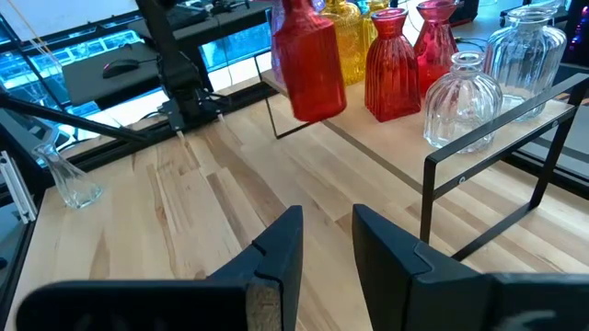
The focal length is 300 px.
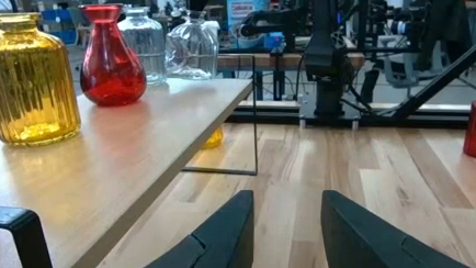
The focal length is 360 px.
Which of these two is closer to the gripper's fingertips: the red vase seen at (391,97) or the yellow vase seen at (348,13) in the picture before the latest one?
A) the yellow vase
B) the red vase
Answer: B
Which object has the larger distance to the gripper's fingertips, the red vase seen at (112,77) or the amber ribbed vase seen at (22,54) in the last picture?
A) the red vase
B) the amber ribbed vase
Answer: A
